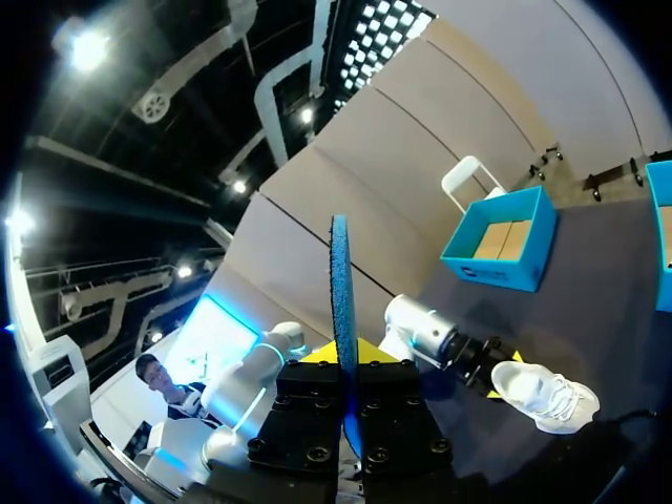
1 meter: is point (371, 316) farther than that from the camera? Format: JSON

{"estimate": true}

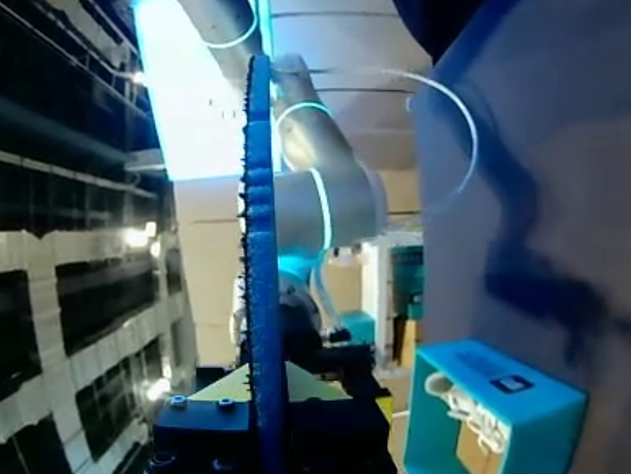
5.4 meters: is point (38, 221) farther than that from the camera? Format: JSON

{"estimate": false}

